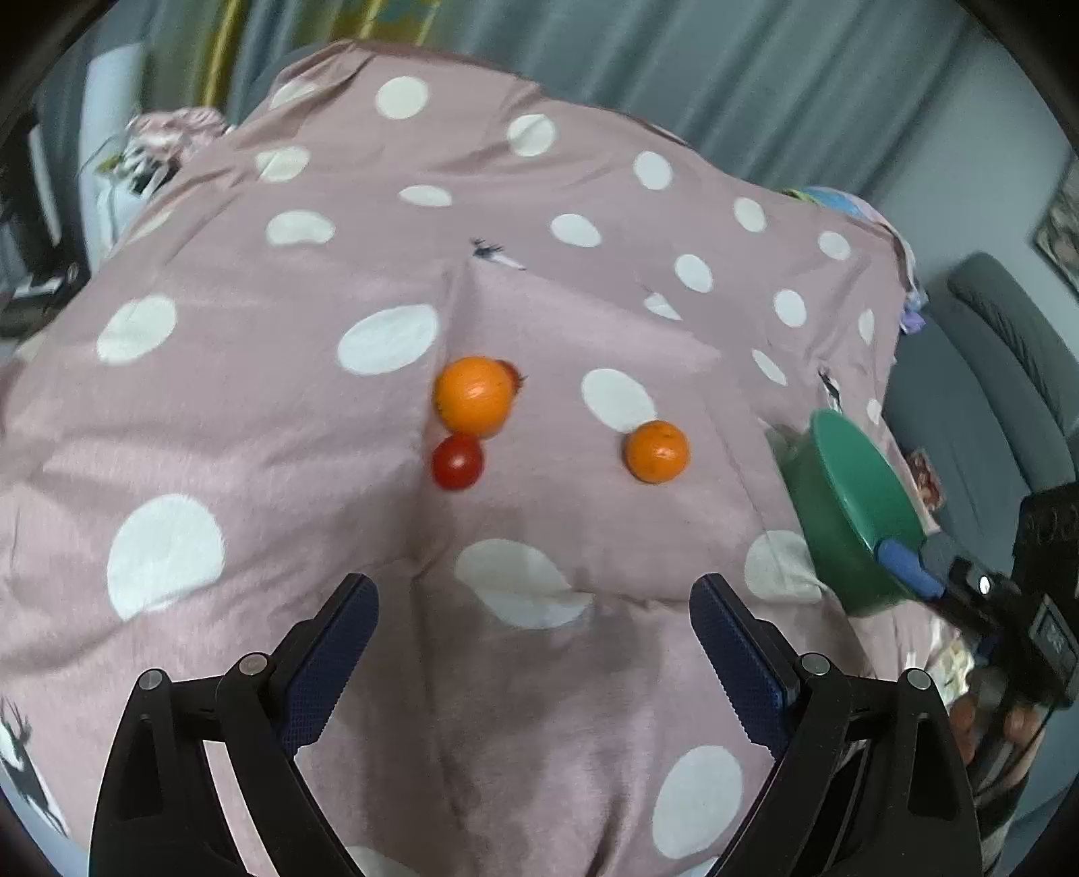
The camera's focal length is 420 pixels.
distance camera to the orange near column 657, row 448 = 26.3cm
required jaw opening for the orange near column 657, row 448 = 4.4cm
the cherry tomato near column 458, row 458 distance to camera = 20.8cm
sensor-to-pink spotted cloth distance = 17.7cm
